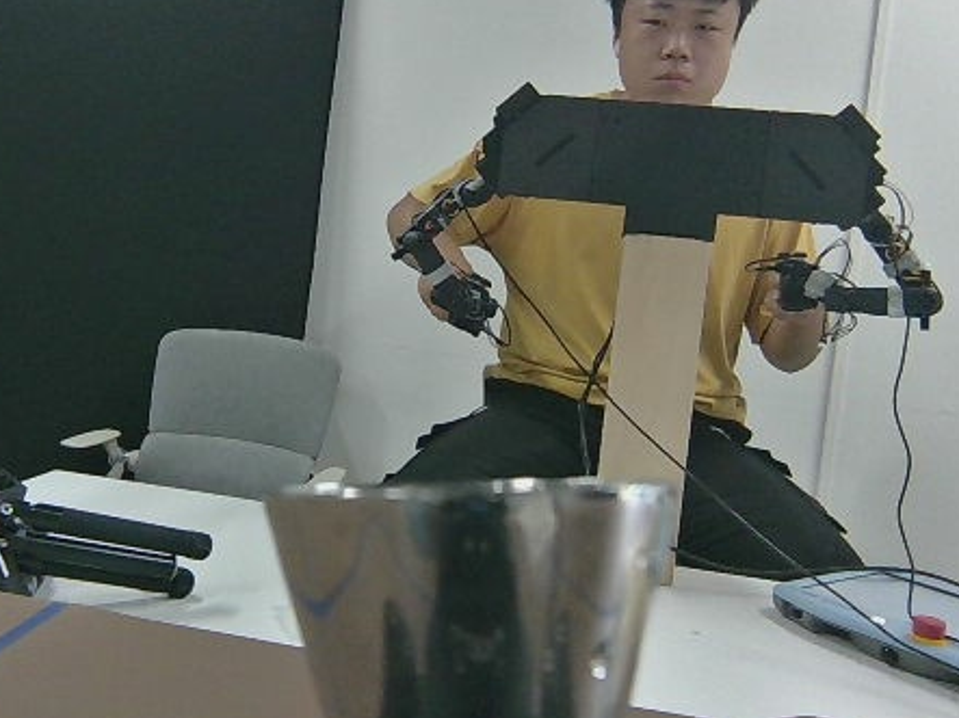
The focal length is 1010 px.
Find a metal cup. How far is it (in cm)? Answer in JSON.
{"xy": [473, 613], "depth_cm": 21.2}
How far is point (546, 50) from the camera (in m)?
2.411
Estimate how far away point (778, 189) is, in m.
1.111
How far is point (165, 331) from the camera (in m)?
2.447
